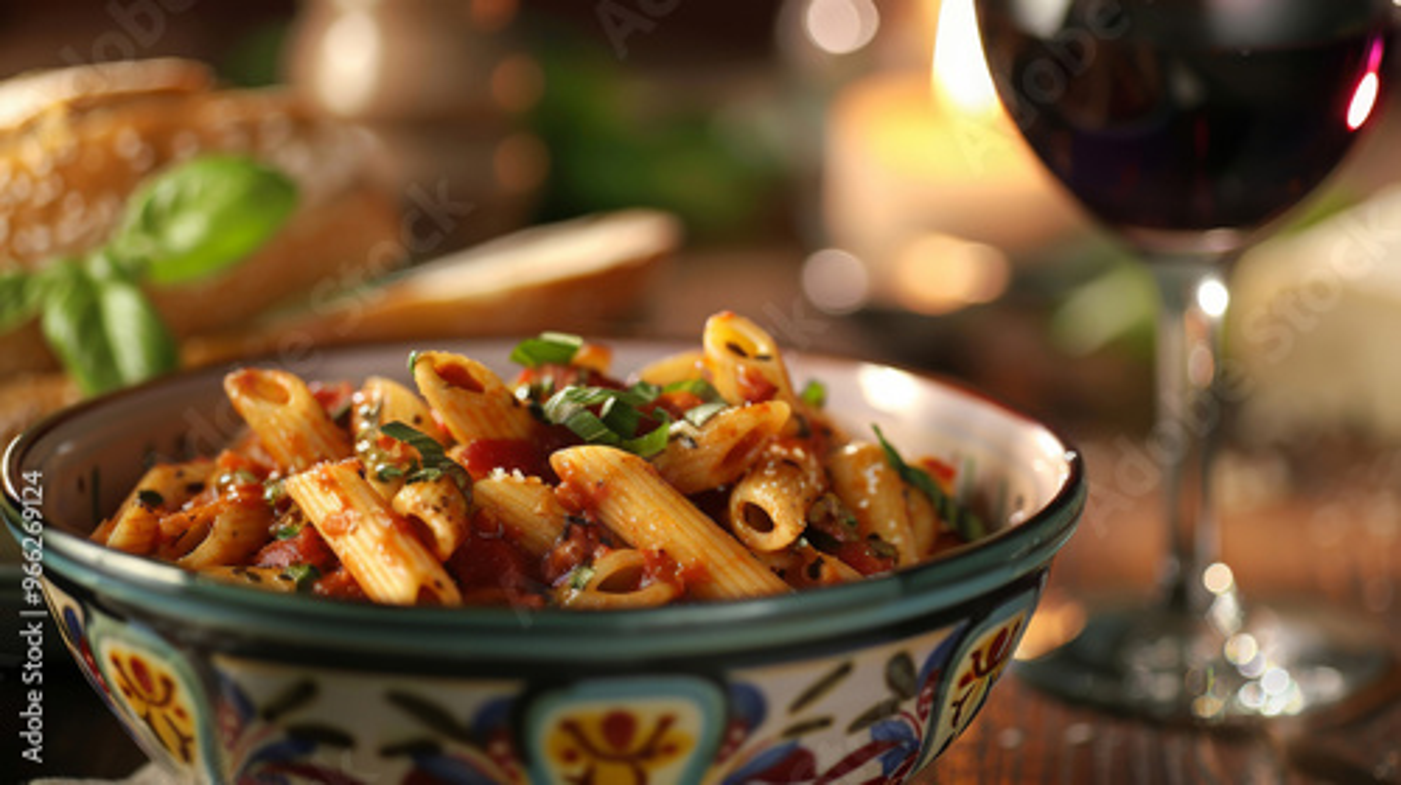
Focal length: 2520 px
1. the bread slice at <483, 290> further from lens than the penne tube at <659, 522>
Answer yes or no.
yes
2. Which object, the wine glass stem at <1189, 419> or the spot at <1018, 545>, has more distance to the camera?
the wine glass stem at <1189, 419>
3. Which is more close to camera, the spot at <1262, 340> or the spot at <365, 494>?
the spot at <365, 494>
4. Say how far the bread slice at <483, 290> is from the penne tube at <659, 522>. Round it. Write numbers in words.
twenty-five centimetres
